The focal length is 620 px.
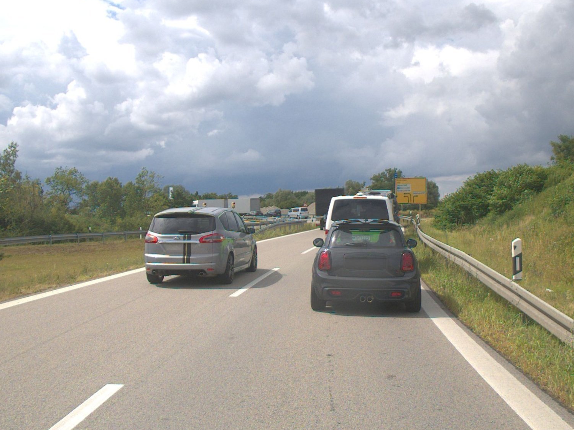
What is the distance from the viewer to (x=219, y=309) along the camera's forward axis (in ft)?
32.4

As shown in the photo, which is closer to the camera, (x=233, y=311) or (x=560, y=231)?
(x=233, y=311)

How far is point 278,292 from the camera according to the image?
12079 mm

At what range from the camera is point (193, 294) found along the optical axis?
1183 cm

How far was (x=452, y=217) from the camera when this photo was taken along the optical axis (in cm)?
5718

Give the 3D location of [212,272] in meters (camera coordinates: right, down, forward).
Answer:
(-1.48, 1.10, 12.37)

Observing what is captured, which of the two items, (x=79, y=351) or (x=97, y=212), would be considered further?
(x=97, y=212)

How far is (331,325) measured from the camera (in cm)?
841

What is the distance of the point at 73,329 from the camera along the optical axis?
8424mm

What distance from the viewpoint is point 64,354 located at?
6.70 meters

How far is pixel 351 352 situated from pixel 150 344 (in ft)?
7.67

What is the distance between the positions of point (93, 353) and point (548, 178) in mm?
47222

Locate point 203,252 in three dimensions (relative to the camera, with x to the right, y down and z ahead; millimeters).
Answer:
(-1648, 721, 12301)

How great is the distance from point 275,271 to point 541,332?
952 centimetres

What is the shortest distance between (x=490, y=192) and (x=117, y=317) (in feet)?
156

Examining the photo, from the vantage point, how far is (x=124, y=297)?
1145cm

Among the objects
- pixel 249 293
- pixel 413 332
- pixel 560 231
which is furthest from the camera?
pixel 560 231

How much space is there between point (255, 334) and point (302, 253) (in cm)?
1531

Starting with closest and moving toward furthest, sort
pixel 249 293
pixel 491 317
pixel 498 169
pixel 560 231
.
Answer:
1. pixel 491 317
2. pixel 249 293
3. pixel 560 231
4. pixel 498 169

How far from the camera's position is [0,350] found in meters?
6.94

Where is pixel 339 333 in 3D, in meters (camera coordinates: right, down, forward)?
(0.68, 1.45, 7.93)

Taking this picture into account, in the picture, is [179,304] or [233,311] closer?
[233,311]

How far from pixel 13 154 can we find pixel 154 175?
17454mm
